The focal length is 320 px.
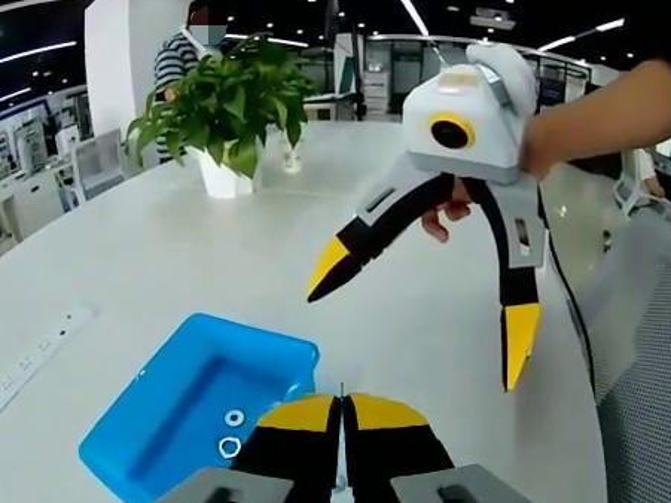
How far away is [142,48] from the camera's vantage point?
2.122 meters

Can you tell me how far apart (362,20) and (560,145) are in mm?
6030

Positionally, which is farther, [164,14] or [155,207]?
[164,14]

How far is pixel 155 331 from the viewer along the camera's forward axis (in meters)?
0.303

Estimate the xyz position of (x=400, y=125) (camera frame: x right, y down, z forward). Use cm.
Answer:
(33.7, -65.1, 151.3)

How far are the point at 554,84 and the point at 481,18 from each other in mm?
1824

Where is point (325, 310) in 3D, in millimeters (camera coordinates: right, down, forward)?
(-11, 63, 333)

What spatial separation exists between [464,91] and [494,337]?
0.783 ft

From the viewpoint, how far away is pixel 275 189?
2.228ft

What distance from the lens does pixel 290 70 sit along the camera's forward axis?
533 millimetres

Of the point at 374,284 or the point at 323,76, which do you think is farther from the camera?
the point at 323,76

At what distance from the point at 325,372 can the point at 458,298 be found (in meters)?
0.177

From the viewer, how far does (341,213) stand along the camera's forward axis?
55.0 cm

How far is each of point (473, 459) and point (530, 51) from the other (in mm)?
6551

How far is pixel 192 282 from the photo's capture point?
385 mm

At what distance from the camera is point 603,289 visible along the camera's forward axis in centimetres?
26.4

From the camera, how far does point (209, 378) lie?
25.0 centimetres

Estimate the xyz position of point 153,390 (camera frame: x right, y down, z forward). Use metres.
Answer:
(-0.143, 0.109, 0.200)

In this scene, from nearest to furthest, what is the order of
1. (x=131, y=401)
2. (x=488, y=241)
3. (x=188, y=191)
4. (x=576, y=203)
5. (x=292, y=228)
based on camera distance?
(x=131, y=401)
(x=488, y=241)
(x=292, y=228)
(x=188, y=191)
(x=576, y=203)

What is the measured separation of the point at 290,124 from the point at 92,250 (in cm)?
46.9

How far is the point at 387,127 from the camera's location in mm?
1465

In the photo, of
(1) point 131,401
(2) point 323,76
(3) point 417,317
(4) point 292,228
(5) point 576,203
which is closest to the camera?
(1) point 131,401
